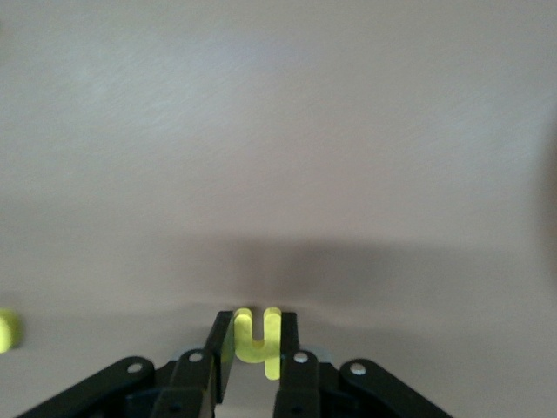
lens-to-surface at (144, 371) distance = 109mm
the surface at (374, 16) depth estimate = 169mm
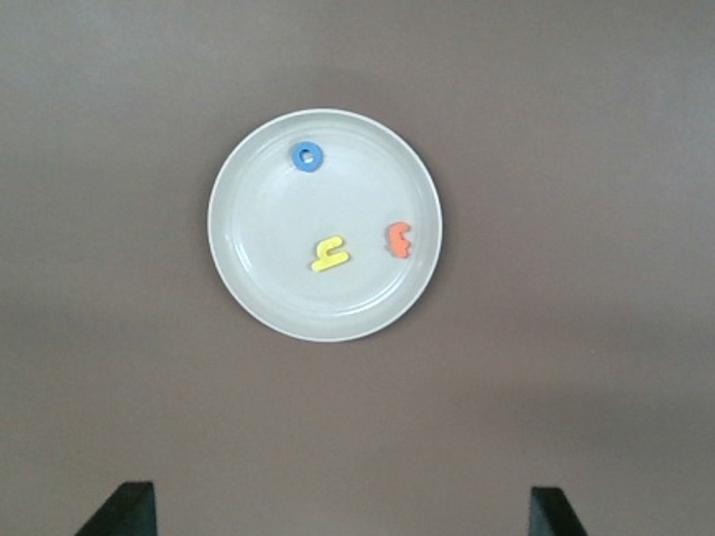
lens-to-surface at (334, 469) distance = 613mm
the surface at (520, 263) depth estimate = 565mm
